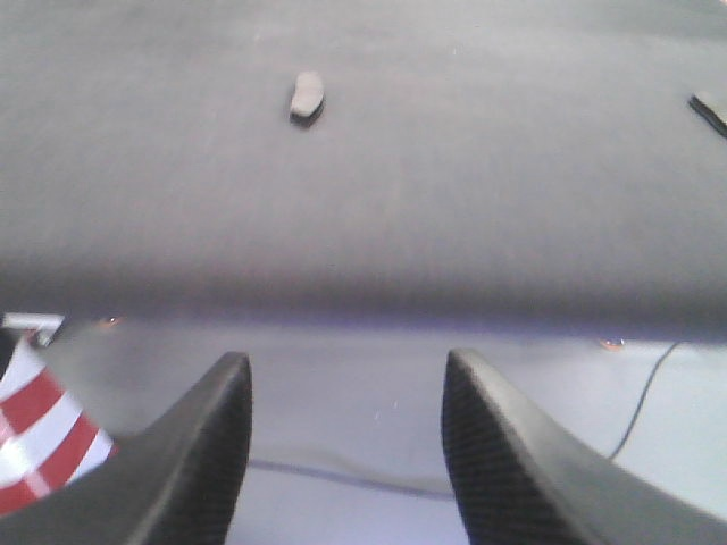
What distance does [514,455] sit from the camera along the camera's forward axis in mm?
81

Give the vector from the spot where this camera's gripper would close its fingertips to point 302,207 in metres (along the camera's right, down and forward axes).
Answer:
(-0.043, -0.067, 0.397)

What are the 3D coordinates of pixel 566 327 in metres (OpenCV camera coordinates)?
(0.185, 0.069, 0.481)

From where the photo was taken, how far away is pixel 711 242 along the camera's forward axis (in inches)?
20.85

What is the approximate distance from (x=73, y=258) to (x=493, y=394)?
1.489ft

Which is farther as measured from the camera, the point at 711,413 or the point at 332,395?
the point at 711,413

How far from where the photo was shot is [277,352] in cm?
136.4

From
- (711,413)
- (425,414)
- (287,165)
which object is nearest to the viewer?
(287,165)

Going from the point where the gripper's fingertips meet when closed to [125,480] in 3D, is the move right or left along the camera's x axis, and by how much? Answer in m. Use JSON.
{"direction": "left", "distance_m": 0.029}

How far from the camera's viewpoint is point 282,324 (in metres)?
0.413

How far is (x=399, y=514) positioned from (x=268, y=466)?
345 mm

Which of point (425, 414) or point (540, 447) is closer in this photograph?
point (540, 447)

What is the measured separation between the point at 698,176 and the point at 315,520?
81.5cm

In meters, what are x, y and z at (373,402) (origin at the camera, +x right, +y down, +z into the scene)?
(0.049, 0.322, 1.163)

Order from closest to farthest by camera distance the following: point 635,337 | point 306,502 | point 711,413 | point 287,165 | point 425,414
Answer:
point 635,337 → point 287,165 → point 306,502 → point 425,414 → point 711,413

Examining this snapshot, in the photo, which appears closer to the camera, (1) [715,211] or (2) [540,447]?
(2) [540,447]

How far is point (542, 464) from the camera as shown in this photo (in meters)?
0.075

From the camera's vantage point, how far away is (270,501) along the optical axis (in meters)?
1.176

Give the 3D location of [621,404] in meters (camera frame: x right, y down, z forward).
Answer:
(0.691, 0.400, 1.433)

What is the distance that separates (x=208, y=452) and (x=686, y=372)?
1.722 metres

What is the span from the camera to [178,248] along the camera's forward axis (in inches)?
18.77

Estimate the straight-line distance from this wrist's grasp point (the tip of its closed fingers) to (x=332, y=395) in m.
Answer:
1.093

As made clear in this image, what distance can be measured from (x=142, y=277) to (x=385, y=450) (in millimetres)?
760

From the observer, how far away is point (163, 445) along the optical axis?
0.082 metres

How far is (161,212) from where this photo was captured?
0.499 metres

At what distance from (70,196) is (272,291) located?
0.205 metres

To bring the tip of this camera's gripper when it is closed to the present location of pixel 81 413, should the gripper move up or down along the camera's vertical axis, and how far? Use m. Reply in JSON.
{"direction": "down", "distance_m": 0.223}
